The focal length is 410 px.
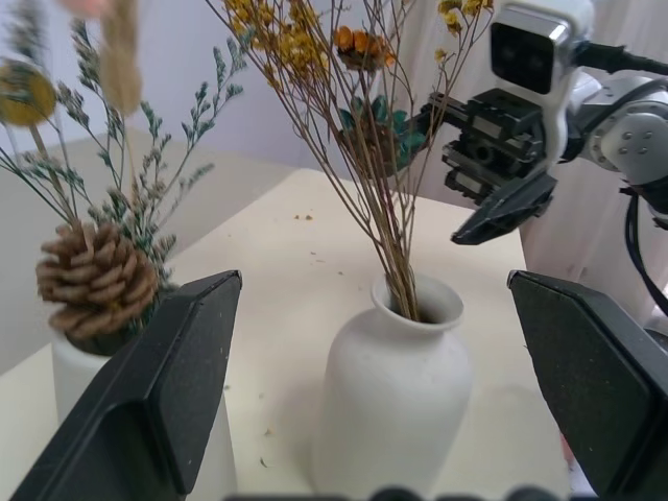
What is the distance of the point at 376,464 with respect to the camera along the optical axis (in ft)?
0.667

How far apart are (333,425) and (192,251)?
0.317m

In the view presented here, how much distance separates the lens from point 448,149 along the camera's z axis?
0.908ft

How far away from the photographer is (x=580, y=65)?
0.723 ft

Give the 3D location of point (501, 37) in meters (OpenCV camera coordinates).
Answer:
(0.091, -0.118, 0.220)

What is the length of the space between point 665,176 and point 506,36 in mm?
168

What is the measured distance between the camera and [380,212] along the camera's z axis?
0.193 m

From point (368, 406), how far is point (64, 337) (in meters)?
0.128

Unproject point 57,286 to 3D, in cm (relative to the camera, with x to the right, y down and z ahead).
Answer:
(-9.3, 1.1, 13.7)

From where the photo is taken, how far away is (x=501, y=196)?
21.2cm

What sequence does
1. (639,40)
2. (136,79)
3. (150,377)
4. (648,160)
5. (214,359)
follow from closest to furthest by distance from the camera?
(150,377) → (214,359) → (136,79) → (648,160) → (639,40)

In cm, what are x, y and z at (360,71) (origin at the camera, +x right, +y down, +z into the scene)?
(1.1, -7.4, 16.5)

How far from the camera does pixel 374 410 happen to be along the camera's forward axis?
0.189 metres

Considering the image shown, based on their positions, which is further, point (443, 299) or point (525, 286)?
point (443, 299)

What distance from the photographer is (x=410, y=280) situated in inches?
8.03

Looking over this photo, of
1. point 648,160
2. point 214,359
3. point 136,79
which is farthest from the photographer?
point 648,160

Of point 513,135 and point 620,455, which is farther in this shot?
point 513,135

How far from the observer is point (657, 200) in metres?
0.297

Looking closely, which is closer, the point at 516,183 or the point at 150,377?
the point at 150,377

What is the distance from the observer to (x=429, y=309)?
21.1cm

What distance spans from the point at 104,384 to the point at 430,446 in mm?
182

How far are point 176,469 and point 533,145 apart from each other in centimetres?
24.4
